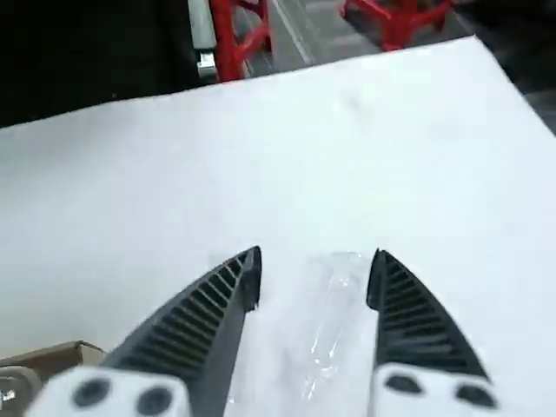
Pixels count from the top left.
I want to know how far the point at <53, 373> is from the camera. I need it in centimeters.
24.8 centimeters
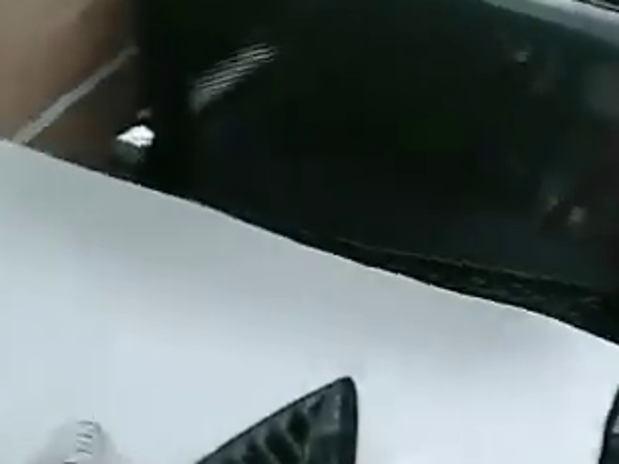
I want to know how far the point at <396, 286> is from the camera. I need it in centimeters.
55.2 centimeters
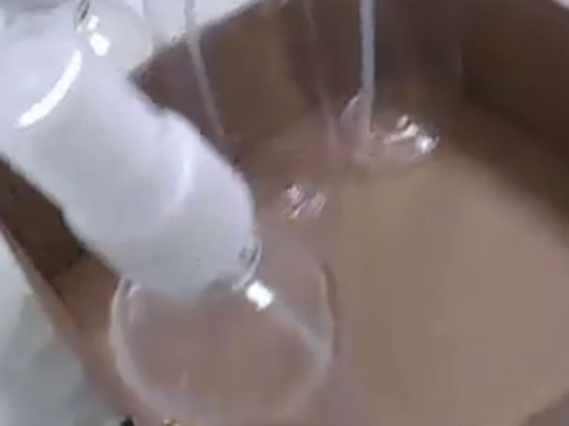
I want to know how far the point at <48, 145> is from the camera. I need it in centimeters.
10.5 centimeters
